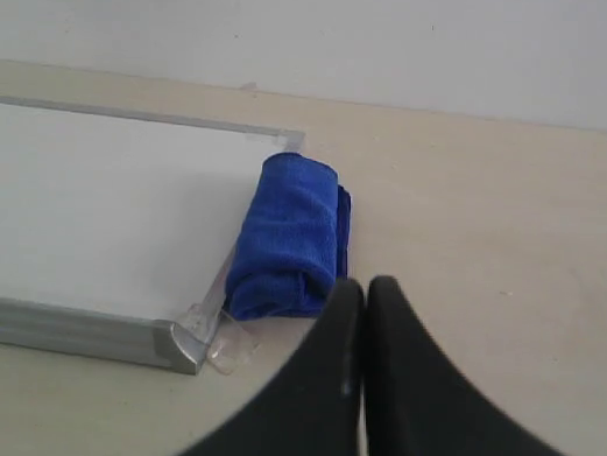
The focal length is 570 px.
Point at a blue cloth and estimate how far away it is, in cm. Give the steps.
Position in the image: (291, 246)
Edges: (242, 229), (346, 258)
Size in the image = sqrt((346 - 242)^2 + (258 - 229)^2) = 108 px
Real size ≈ 7.7 cm
Depth = focal length * real size / size in the image = 570 * 7.7 / 108 = 40.6 cm
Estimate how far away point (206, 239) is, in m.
0.440
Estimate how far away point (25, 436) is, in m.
0.297
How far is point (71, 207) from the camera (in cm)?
46.3
